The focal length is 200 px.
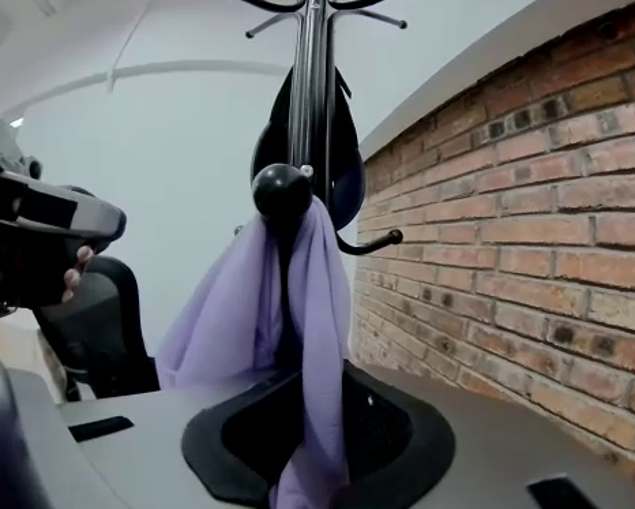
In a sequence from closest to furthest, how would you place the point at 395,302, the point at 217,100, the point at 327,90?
the point at 327,90 < the point at 395,302 < the point at 217,100

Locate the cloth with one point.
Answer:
[303, 310]

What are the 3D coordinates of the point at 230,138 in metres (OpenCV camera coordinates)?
(-0.470, -0.636, 0.997)

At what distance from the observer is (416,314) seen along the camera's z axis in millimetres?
585

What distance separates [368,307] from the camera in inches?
34.33

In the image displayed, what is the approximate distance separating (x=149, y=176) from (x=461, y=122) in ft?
4.463

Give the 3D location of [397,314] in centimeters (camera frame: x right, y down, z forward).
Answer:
(27.9, 20.9, 67.6)

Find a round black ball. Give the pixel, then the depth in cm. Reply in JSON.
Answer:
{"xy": [281, 187], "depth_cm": 8.3}

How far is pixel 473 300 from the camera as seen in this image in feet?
1.313

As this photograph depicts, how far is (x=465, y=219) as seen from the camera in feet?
1.436

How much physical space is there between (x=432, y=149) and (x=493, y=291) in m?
0.432

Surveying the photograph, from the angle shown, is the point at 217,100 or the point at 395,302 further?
the point at 217,100

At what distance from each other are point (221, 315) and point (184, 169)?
117.8 cm

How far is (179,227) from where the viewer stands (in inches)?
37.25

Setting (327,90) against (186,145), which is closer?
(327,90)

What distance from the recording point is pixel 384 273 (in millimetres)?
771

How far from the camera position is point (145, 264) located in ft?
2.933

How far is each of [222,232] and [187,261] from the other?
24.0 cm

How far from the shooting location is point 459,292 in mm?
440
